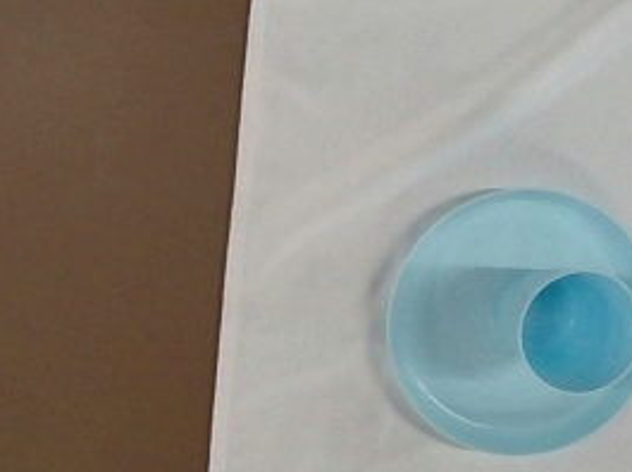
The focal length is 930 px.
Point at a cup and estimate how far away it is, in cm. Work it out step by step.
Location: (580, 334)
Edge pixels: (583, 272), (583, 392)
Span in the image = 392 - 272 = 120 px
Real span ~ 7.6 cm
Depth = focal length * real span / span in the image = 930 * 7.6 / 120 = 58.9 cm
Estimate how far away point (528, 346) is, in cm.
60.9
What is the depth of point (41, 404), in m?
0.65
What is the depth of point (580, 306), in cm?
59.8
